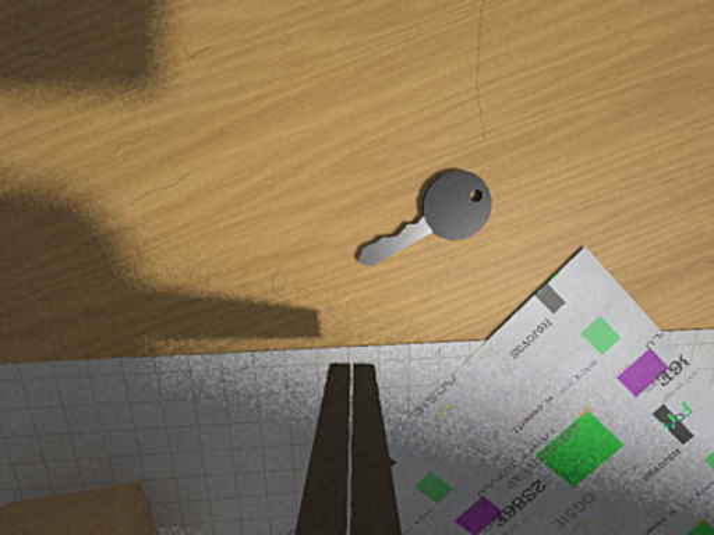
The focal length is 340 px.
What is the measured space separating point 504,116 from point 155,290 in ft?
0.40

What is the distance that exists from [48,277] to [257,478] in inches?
3.90

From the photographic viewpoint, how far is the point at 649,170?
0.11 m

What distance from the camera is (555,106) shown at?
0.345ft

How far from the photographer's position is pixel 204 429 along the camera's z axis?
4.79 inches

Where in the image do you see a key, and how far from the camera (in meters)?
(439, 215), 0.108 meters

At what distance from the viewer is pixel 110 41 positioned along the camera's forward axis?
0.09 m

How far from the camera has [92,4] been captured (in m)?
0.09

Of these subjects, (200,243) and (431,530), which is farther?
(431,530)

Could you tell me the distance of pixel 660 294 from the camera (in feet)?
0.40

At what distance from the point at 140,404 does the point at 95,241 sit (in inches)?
2.26

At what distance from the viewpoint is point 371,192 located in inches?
4.23

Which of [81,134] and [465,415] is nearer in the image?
[81,134]

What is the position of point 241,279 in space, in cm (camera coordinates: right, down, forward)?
(-3.8, 0.4, 11.1)

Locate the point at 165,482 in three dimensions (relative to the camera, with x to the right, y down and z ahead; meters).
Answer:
(-0.071, 0.080, 0.126)

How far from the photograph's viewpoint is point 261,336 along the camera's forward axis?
116 millimetres

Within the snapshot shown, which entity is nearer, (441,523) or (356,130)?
(356,130)

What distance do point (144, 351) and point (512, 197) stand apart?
0.13m
